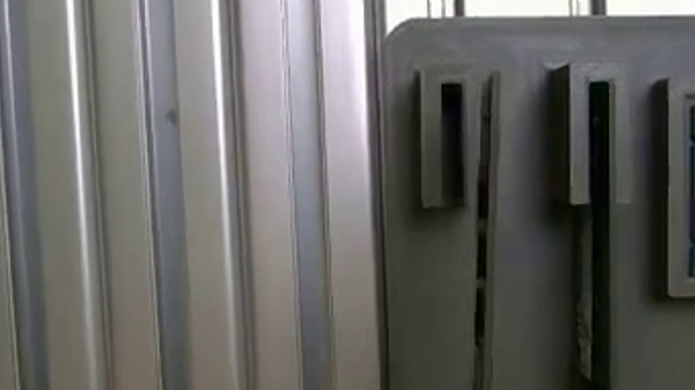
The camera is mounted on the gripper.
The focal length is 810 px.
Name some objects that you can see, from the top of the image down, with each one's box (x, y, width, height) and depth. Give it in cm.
1. black plastic bracket: [550, 63, 82, 143]; 19.8 cm
2. black plastic bracket: [417, 67, 61, 143]; 21.0 cm

